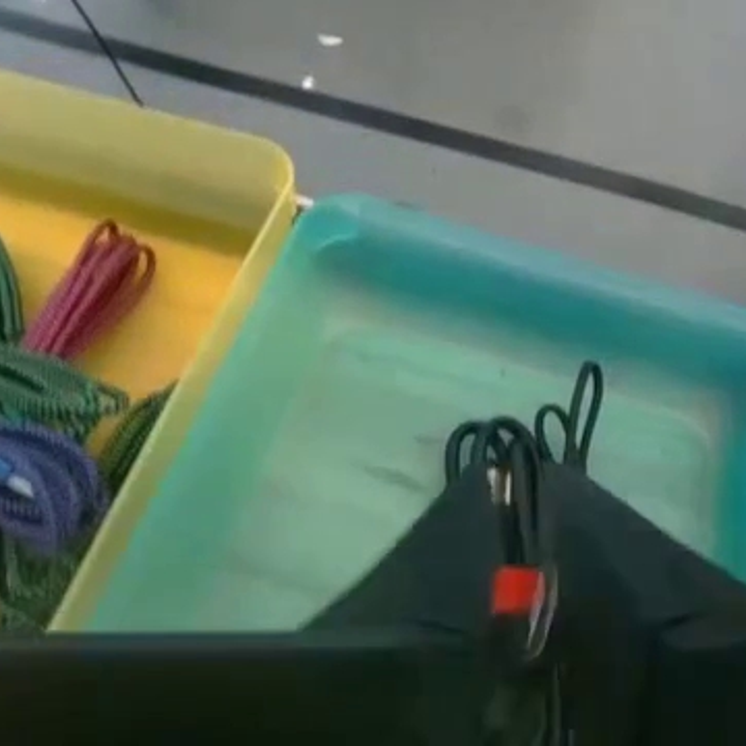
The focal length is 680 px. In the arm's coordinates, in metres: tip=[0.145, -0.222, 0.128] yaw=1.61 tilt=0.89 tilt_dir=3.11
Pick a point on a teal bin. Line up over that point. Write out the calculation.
Teal bin: pixel (427, 324)
Spot straight below the gripper: (448, 639)
Error right in the image ≈ -0.011 m
Error up in the image ≈ 0.127 m
Image right, in the arm's axes = (cos(yaw), sin(yaw)) = (cos(1.61), sin(1.61)) = (-0.039, 0.999)
Image up, in the arm's axes = (-sin(yaw), cos(yaw)) = (-0.999, -0.039)
Move = error right × image right + error up × image up = -0.011 × (-0.039, 0.999) + 0.127 × (-0.999, -0.039) = (-0.126, -0.016) m
Target = tip + move = (0.145, -0.222) + (-0.126, -0.016) = (0.019, -0.238) m
Length of the move = √((-0.126)² + (-0.016)²) = 0.127 m
Already lined up (within 0.02 m)? 0.127 ≥ 0.02, so no
